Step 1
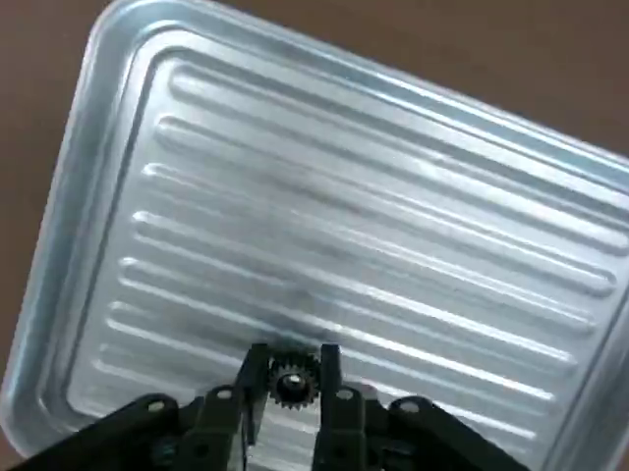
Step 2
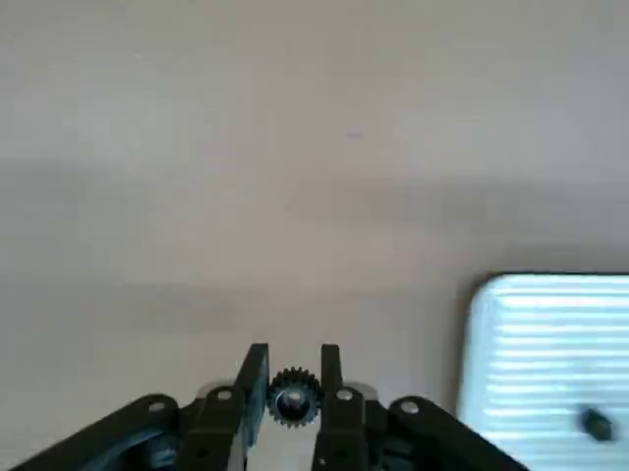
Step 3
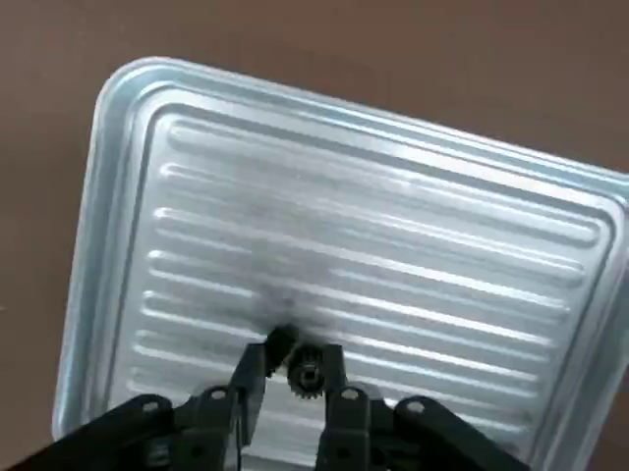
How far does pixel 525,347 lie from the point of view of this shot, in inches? Around 7.4 in.
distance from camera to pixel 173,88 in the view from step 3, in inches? Roughly 6.3 in.
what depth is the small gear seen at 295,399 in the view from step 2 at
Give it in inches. It's about 5.5 in away.
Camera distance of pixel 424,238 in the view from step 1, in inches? Estimated at 6.3 in.
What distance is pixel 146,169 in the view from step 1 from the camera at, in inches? 6.0 in from the camera.
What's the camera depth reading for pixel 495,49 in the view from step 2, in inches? Close to 9.8 in.
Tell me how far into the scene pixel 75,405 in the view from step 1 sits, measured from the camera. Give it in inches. I'd estimate 6.5 in.
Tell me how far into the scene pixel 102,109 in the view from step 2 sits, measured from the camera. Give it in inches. That's 9.5 in.
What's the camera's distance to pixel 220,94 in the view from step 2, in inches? It's 9.6 in away.
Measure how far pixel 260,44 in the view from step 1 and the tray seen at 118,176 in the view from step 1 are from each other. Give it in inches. 3.0 in
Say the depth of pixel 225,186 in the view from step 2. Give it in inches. It's 10.0 in away.
